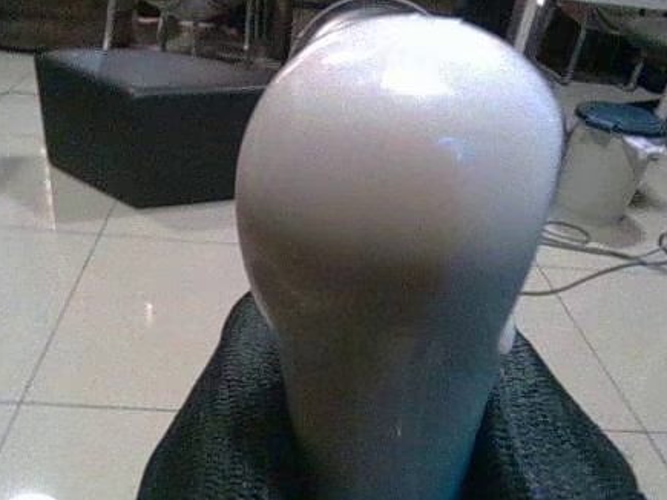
Estimate the distance from the camera to the spot at pixel (x=209, y=404). (Unit: m) Use a full sentence.
The distance from the camera to the spot at pixel (x=209, y=404) is 0.06 meters.

Give me the range from the camera to the spot at pixel (x=448, y=414). (Unit: m) Use a full sentence.
The distance from the camera to the spot at pixel (x=448, y=414) is 0.06 meters.

What's the straight distance from the spot at pixel (x=535, y=197) over to the spot at pixel (x=241, y=453) in m? Use a full sentence.
Taking depth into account, the spot at pixel (x=535, y=197) and the spot at pixel (x=241, y=453) are 0.04 meters apart.

Report the depth value at the spot at pixel (x=241, y=453). (Unit: m) Use a full sentence.
In this image, the depth of the spot at pixel (x=241, y=453) is roughly 0.06 meters.

What depth would a depth sensor at the camera report for the spot at pixel (x=535, y=197) in m? Use a full sentence.
The camera's distance to the spot at pixel (x=535, y=197) comes out to 0.06 meters.

